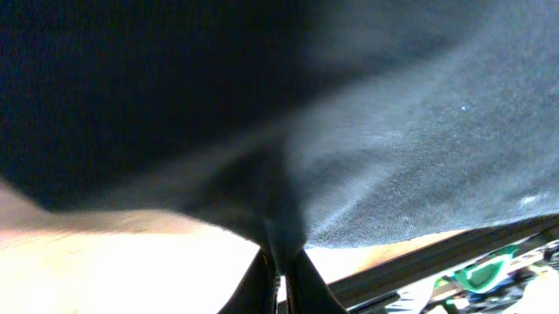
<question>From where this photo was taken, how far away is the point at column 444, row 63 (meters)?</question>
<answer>0.087</answer>
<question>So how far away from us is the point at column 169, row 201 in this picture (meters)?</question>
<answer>0.090</answer>
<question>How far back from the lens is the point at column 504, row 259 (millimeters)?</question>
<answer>233</answer>
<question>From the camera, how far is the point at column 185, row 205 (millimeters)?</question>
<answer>93</answer>
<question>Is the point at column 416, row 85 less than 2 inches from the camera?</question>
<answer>no</answer>
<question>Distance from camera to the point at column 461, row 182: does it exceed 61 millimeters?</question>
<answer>yes</answer>
